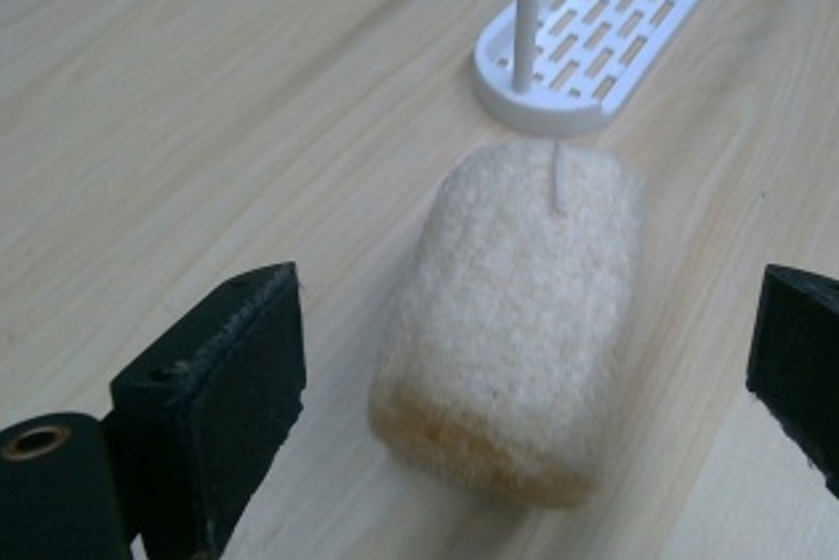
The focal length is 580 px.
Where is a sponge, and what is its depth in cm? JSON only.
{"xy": [502, 345], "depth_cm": 12.5}
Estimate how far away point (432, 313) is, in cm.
13.2
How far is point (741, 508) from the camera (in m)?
0.164
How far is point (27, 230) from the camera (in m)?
0.218
